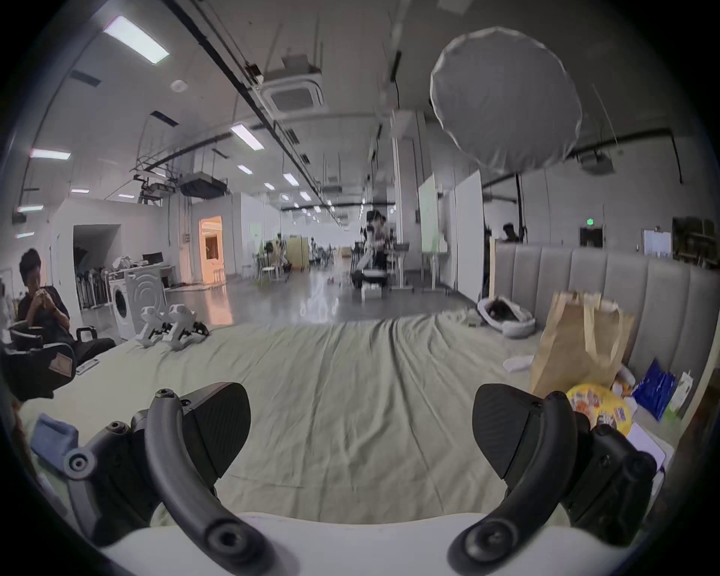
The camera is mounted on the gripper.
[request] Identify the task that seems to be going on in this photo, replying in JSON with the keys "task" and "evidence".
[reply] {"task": "unclear; possibly preparing to handle items on or around a bed", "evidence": "two open black gripper fingers face a pale green sheet, and nothing is held between them"}
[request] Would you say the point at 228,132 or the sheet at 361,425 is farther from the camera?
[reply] point at 228,132
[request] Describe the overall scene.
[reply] A fisheye view shows a bed-like surface covered by a wrinkled pale green sheet, with a grey padded panel and a brown paper bag on the right and black gripper fingers in the foreground. A person in dark clothes sits at the left, near a white front-loading machine that looks like a washer. Behind them is a long indoor space with a shiny floor, ceiling lights and various equipment.
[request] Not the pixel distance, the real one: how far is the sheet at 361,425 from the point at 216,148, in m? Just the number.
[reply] 7.9
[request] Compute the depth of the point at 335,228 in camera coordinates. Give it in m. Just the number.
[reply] 7.0
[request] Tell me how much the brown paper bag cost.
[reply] The photo doesn't show what the brown paper bag cost, so I can't tell.
